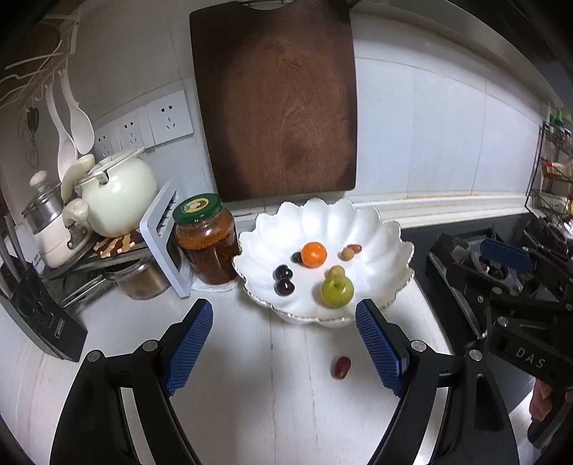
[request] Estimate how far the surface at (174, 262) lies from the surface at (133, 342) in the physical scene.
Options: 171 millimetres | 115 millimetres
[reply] 171 millimetres
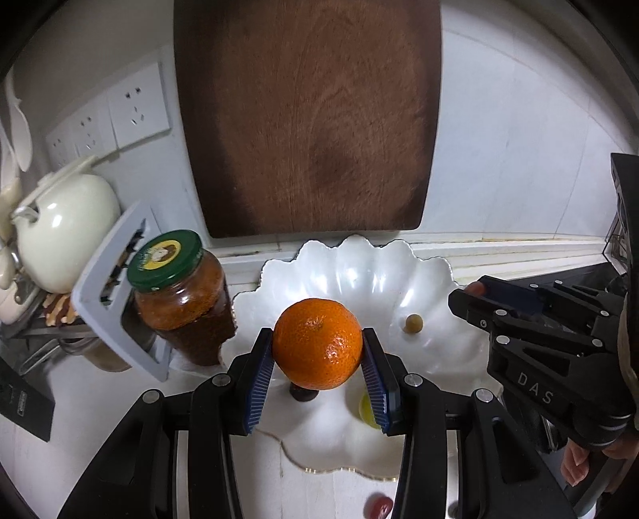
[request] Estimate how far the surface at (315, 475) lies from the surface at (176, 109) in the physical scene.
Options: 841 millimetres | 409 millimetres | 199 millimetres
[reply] 409 millimetres
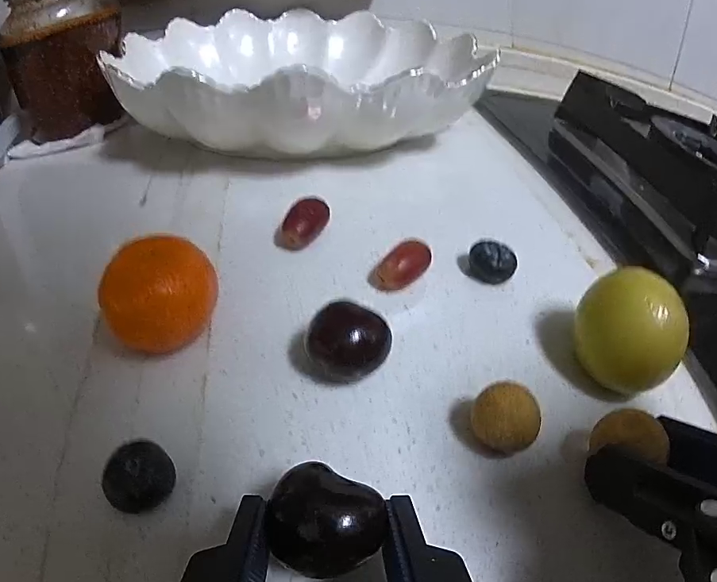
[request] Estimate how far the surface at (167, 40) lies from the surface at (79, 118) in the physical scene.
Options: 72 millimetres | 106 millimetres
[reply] 106 millimetres
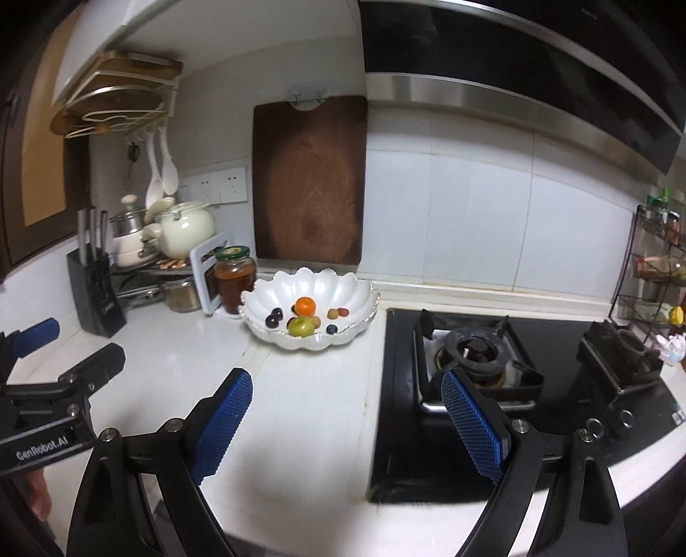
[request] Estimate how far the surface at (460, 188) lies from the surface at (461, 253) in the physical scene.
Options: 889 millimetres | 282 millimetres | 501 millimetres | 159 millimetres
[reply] 159 millimetres
